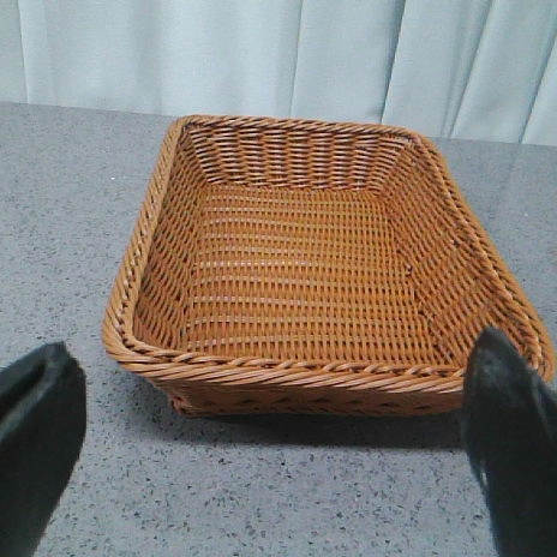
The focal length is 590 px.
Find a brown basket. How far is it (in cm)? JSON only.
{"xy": [312, 265], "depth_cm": 46.1}
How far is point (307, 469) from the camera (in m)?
0.319
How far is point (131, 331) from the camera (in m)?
0.295
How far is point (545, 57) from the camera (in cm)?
71.9
